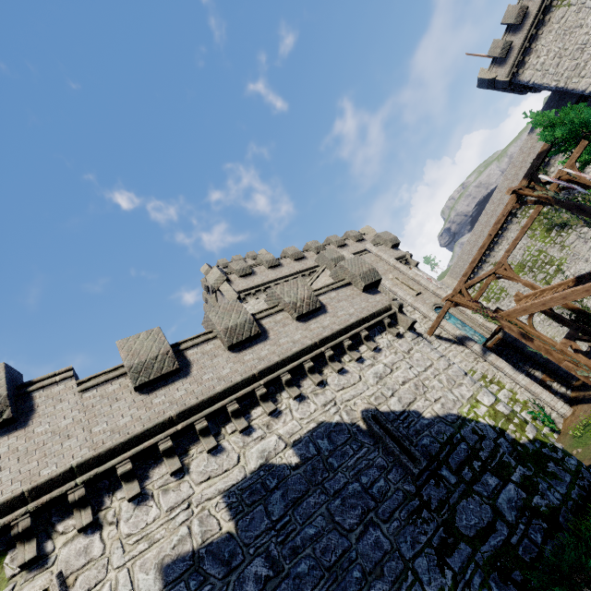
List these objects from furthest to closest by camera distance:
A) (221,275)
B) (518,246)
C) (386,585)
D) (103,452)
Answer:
(518,246), (221,275), (103,452), (386,585)

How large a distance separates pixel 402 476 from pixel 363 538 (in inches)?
79.3

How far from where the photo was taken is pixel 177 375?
9352 millimetres

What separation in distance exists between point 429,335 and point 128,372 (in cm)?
1706

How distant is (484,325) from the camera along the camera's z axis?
20.2 meters

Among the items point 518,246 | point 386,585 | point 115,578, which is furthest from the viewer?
point 518,246

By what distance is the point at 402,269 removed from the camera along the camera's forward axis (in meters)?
24.1

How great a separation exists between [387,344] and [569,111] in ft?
58.5

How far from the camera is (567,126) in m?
16.7

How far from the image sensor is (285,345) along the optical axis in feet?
35.7

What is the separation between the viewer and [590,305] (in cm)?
3378

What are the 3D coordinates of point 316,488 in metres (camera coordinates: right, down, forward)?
(0.56, 5.17, 7.90)

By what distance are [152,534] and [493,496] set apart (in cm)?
902

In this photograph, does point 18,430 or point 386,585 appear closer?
point 386,585

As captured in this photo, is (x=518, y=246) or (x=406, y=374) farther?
(x=518, y=246)

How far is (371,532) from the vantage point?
24.1 feet

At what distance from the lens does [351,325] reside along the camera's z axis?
12.2 m

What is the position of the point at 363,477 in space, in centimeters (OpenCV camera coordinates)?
(190, 510, 827)

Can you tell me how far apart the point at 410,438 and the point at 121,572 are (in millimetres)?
8040

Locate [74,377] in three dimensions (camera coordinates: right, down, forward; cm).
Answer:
(-659, 244, 880)

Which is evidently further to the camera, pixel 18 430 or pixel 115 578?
pixel 18 430

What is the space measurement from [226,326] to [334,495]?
6.08 metres

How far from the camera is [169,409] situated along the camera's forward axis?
334 inches
